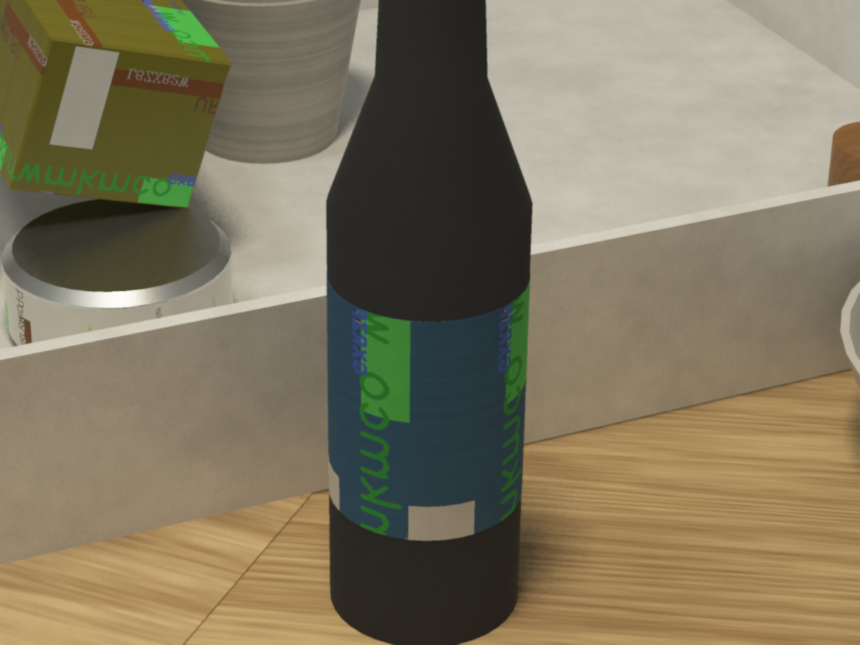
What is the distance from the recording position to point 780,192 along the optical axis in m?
0.991

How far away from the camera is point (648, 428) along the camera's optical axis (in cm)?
83.1

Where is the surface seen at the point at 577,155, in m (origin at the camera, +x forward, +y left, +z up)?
(1.021, -0.065, 0.073)

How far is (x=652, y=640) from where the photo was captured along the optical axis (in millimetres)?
722

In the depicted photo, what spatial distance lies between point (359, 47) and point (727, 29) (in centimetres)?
18.3

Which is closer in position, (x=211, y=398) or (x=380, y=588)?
(x=380, y=588)

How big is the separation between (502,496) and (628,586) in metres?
0.068

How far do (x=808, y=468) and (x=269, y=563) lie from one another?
0.193 metres

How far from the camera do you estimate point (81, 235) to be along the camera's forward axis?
87.2 centimetres

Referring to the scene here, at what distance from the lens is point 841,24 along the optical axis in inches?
43.00

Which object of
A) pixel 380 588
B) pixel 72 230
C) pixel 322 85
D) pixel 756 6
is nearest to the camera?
pixel 380 588

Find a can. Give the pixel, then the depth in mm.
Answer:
(112, 268), 849 mm

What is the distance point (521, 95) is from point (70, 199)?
8.82 inches

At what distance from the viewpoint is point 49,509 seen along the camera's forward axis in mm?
749

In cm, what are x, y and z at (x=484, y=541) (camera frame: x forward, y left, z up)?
(70.5, -1.6, -6.6)

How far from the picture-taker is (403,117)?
64.5 centimetres

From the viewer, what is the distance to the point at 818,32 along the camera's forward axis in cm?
111.1

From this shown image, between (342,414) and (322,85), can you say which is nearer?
(342,414)
